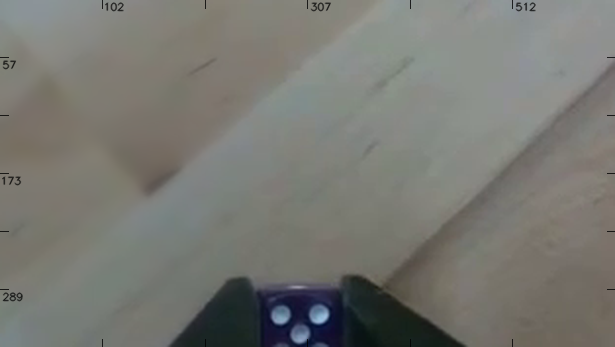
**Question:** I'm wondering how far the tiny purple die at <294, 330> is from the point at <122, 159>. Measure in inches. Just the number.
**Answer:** 1.6

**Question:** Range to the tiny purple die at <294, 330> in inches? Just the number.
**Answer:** 3.8

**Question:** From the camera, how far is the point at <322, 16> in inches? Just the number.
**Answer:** 4.3

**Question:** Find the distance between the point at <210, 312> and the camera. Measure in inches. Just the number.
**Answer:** 3.5

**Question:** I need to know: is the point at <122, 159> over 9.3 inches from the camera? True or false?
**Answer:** False

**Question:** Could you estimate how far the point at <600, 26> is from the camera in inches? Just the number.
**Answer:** 4.4

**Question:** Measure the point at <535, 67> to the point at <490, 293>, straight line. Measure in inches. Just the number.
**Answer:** 1.5

